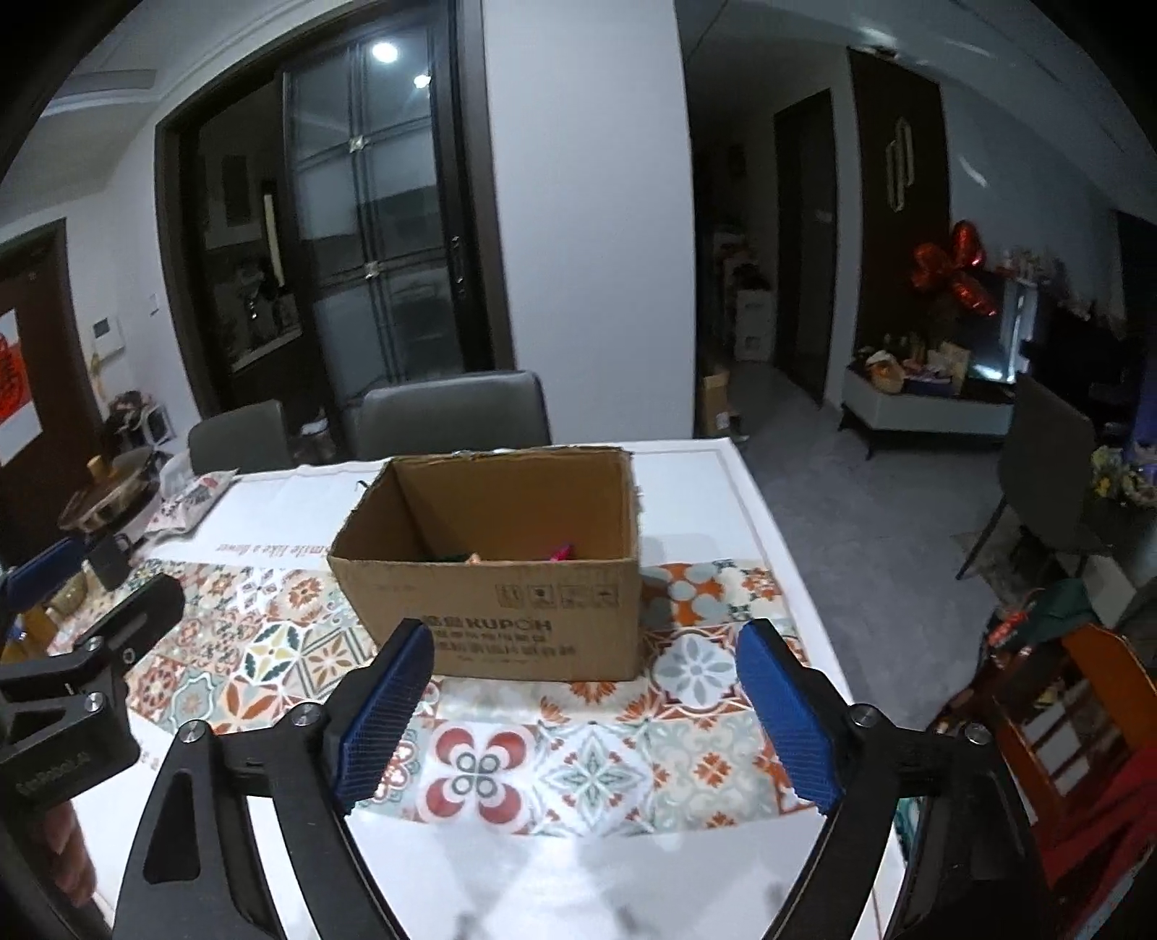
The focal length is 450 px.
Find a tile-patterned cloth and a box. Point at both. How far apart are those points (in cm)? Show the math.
Tile-patterned cloth: at (669, 748), depth ≈ 30.6 cm
Box: at (520, 614), depth ≈ 30.8 cm
Gap in the image plane ≈ 15.9 cm
Depth gap = 30.8 - 30.6 = 0.2 cm
Distance = √(gap in the image plane² + depth gap²) = √(15.9² + 0.2²) = 15.9 cm
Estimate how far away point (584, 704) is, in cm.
34.7
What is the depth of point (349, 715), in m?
0.07
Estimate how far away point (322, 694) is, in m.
0.35
